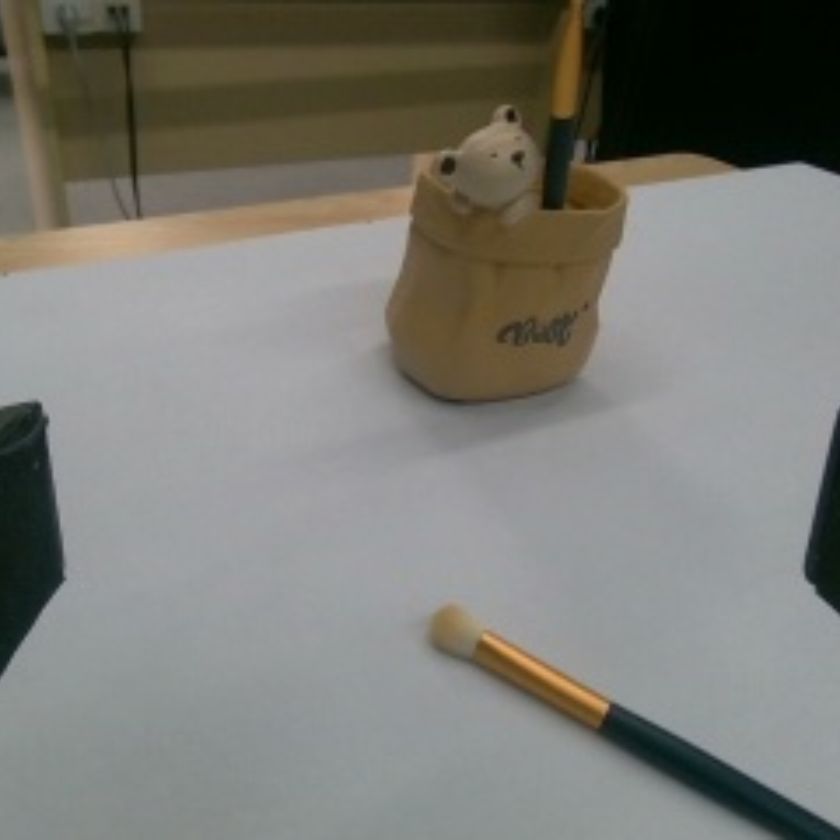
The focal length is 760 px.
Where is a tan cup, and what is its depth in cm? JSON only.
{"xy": [495, 299], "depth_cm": 26.9}
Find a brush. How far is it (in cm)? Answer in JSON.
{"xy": [460, 635], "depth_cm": 19.7}
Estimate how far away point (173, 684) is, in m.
0.187
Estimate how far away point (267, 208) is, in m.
0.512
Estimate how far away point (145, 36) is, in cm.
141.4
